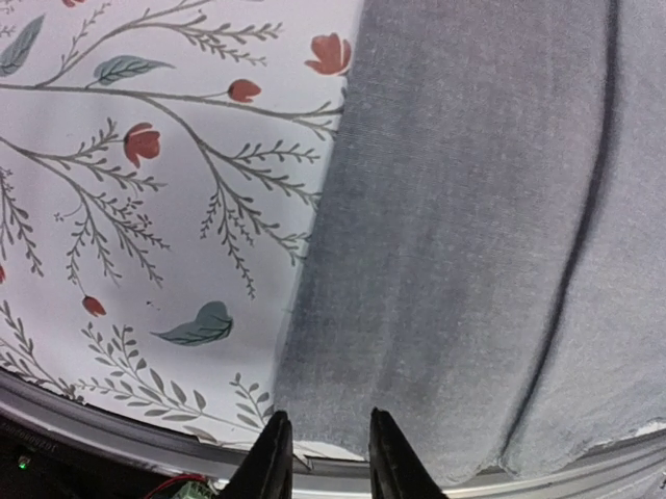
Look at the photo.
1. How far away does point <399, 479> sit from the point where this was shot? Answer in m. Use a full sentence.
The distance from the camera to point <399, 479> comes out to 0.060 m.
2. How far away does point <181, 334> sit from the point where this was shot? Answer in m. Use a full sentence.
The distance from the camera to point <181, 334> comes out to 0.106 m.
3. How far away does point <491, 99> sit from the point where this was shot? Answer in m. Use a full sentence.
The distance from the camera to point <491, 99> comes out to 0.093 m.
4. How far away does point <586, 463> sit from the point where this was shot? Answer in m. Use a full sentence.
The distance from the camera to point <586, 463> comes out to 0.184 m.
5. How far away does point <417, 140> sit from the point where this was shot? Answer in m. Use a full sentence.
The distance from the camera to point <417, 140> comes out to 0.096 m.
